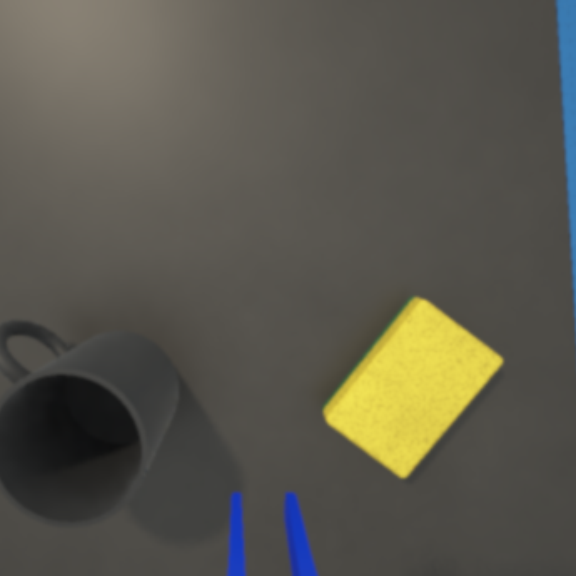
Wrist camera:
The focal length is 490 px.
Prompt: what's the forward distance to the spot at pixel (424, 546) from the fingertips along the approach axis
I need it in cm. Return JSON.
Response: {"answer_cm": 15.8}

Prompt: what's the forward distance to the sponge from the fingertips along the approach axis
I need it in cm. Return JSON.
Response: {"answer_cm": 17.6}

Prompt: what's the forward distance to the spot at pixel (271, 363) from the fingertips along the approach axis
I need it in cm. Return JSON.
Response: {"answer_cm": 20.9}

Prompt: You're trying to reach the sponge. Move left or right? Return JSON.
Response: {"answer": "right"}

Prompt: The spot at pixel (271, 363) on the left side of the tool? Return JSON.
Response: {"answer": false}

